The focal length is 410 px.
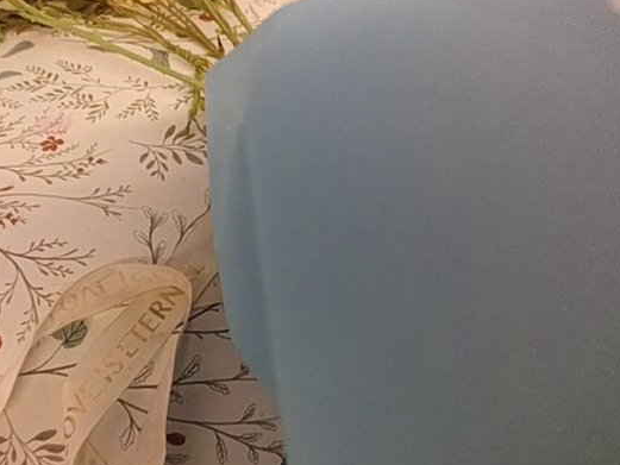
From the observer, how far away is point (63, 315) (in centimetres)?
16.2

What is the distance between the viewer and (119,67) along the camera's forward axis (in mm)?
268

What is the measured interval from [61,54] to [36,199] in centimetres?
15.0

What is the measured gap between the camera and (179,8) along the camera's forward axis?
0.333 m

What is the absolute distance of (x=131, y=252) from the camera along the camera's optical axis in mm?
191

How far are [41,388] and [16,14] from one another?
313 mm

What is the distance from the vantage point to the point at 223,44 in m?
0.313

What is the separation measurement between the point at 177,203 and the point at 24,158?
105 millimetres

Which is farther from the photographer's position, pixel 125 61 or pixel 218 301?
pixel 125 61

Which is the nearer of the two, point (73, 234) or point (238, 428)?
point (238, 428)

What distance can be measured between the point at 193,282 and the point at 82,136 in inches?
4.91

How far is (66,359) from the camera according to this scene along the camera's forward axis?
0.501 ft

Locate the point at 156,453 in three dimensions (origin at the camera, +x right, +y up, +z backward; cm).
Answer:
(-6.4, -9.1, -14.3)

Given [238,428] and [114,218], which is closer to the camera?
[238,428]

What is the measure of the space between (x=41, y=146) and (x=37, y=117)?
3.1cm

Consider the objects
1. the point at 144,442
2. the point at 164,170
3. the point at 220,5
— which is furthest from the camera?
the point at 220,5

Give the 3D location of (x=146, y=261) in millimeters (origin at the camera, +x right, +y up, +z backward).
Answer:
(-82, -14, -192)

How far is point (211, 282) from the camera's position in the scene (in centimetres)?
19.5

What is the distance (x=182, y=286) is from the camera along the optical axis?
189mm

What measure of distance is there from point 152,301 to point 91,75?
0.618 feet

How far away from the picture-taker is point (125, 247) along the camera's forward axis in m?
0.192

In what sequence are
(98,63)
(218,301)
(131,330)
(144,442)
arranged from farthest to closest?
(98,63) > (218,301) > (131,330) > (144,442)

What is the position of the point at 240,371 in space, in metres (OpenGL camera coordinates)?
(-0.031, -0.063, -0.175)
